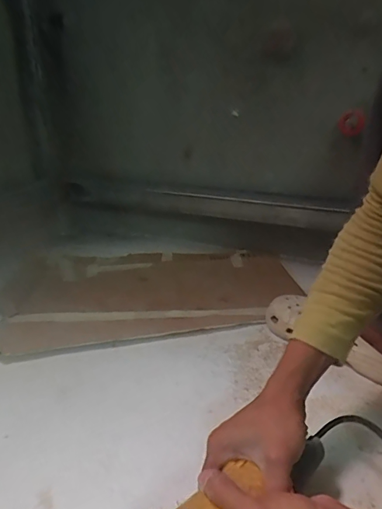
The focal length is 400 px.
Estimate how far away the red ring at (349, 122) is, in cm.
77.0
